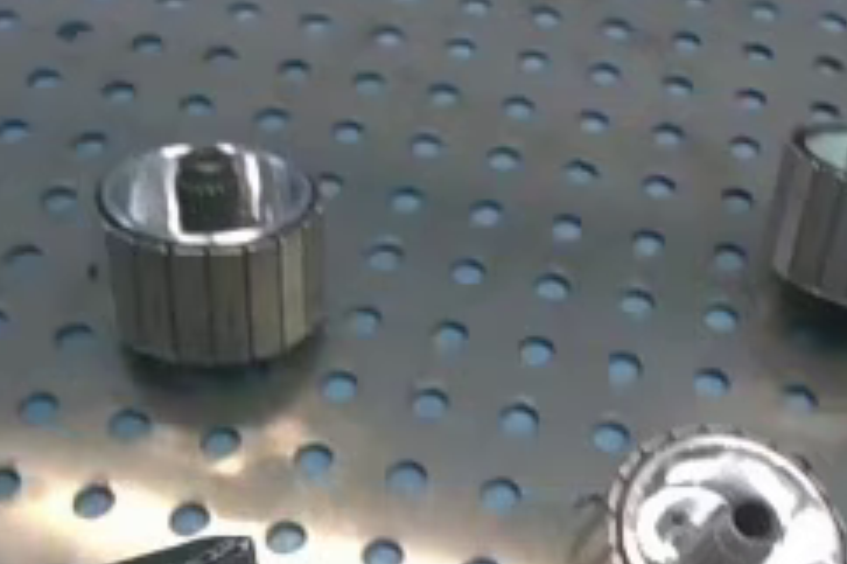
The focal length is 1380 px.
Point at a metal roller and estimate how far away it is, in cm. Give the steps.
Pixel: (211, 222)
Opposite edges: (207, 146), (218, 367)
Apparent size = √((218 − 207)² + (367 − 146)²) = 221 px
True size ≈ 3.8 cm
Distance from the camera = focal length × true size ÷ apparent size = 1380 × 3.8 ÷ 221 = 23.7 cm
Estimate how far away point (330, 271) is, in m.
0.256
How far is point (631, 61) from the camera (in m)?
0.304
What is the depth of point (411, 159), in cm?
27.7
